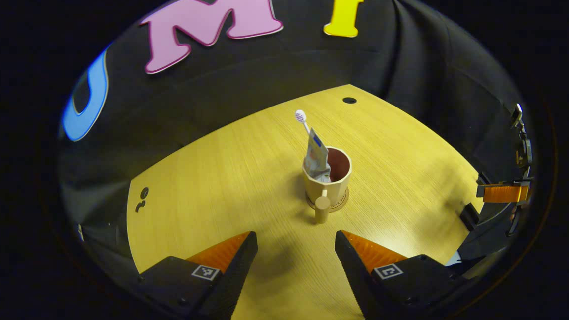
Distance of point x=406, y=65 from the lens (cm)? A rough figure will do. Reply in plain English.
Seen from the camera, point x=406, y=65 lies at a depth of 47 cm.
Distance of point x=345, y=121 from the lens (cm)? A rough figure will do. Reply in plain English.
The depth of point x=345, y=121 is 46 cm.
From this vantage point, how far off is point x=290, y=111 (cm)? A rough figure will do. Reply in plain English.
Looking through the camera, point x=290, y=111 is about 53 cm away.
For this image, determine the depth of point x=163, y=142. Measure in cm. A rough figure will do. Reply in plain English.
The camera is separated from point x=163, y=142 by 43 cm.
How far apart, point to point, are point x=345, y=121 and point x=341, y=107 (cm)? A rough figure will do. Reply in plain English.
The Euclidean distance from point x=345, y=121 to point x=341, y=107 measures 10 cm.
